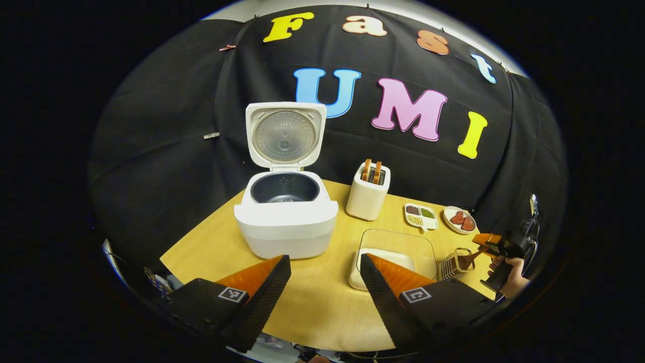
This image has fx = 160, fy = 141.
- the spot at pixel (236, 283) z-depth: 3.3 inches
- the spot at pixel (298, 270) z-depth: 14.7 inches
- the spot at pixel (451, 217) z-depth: 23.0 inches
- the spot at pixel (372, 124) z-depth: 27.0 inches
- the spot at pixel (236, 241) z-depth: 16.9 inches
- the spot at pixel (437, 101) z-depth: 20.4 inches
